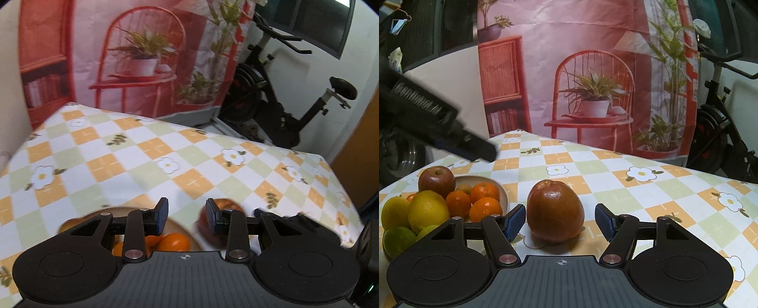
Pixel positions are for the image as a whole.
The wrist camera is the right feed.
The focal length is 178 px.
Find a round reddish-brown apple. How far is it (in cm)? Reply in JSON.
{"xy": [555, 211], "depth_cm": 15.7}
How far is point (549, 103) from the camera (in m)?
0.777
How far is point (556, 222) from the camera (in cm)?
15.4
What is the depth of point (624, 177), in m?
0.289
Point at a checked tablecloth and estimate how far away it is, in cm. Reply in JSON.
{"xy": [616, 182], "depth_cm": 27.6}
